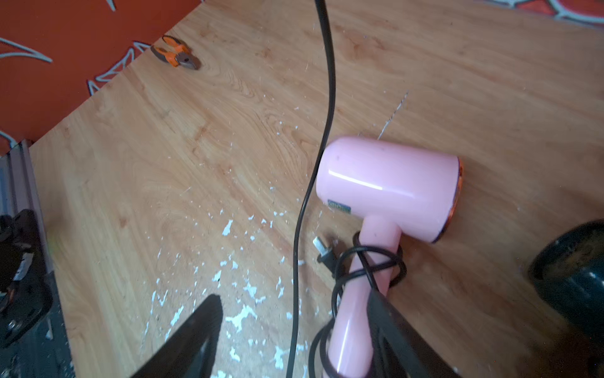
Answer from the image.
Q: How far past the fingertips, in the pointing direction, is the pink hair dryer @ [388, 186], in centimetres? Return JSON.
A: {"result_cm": 11.6}
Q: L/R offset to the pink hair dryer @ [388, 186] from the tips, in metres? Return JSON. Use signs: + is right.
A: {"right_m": 0.087}
